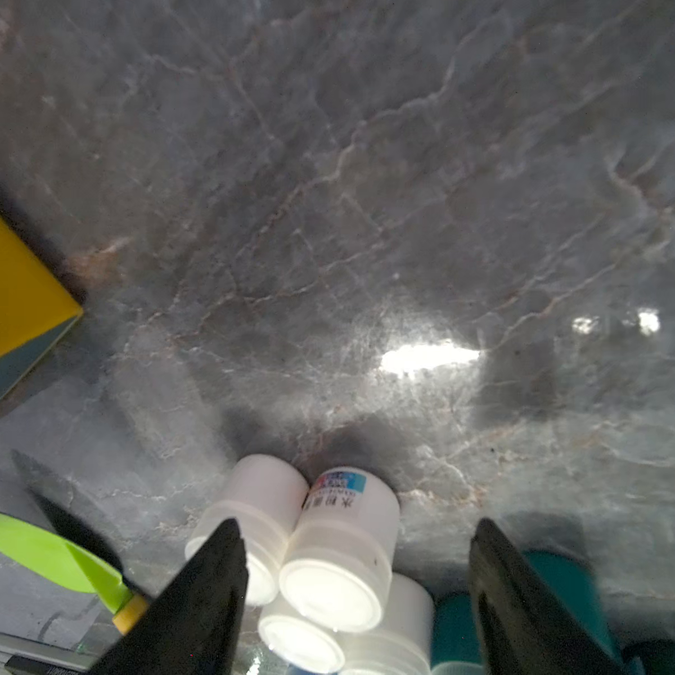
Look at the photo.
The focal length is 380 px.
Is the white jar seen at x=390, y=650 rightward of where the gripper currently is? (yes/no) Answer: yes
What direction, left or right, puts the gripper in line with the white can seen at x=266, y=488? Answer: left
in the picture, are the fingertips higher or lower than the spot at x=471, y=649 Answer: higher
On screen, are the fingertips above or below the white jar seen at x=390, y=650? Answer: above
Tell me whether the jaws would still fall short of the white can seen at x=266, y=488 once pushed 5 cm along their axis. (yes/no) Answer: no
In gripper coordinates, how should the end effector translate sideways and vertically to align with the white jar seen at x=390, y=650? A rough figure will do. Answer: right 1 cm, down 7 cm
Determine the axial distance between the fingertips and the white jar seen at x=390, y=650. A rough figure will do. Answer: roughly 1 cm
